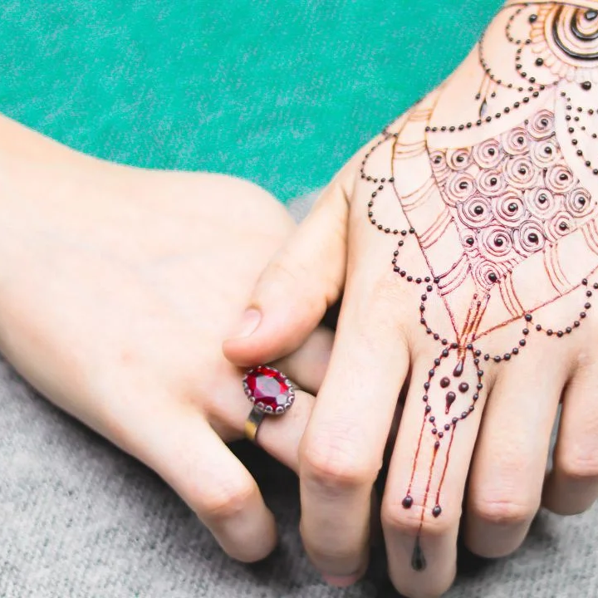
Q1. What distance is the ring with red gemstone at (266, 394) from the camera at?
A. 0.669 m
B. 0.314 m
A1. B

